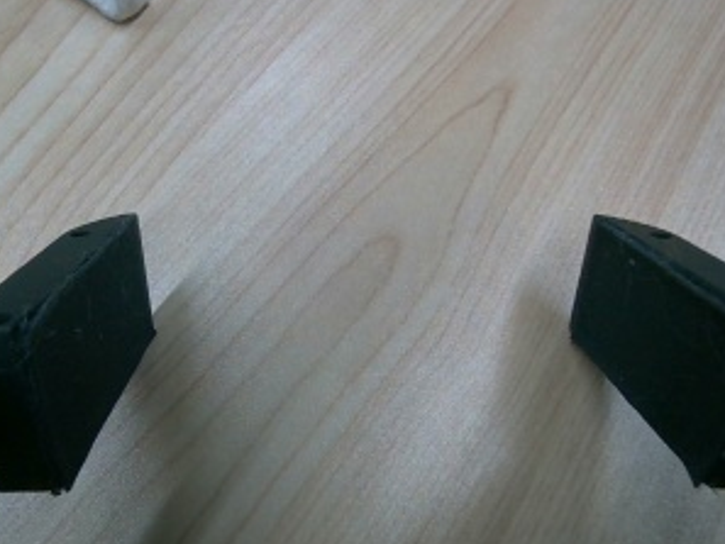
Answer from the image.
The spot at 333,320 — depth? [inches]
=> Around 4.1 in.
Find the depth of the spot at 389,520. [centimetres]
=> Its depth is about 9.2 cm.
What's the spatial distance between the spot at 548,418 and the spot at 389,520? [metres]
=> Around 0.035 m.
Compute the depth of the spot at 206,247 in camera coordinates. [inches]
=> 4.3 in, roughly.
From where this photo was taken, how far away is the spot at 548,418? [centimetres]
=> 10.1 cm from the camera.
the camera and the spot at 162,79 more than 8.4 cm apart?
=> Yes.
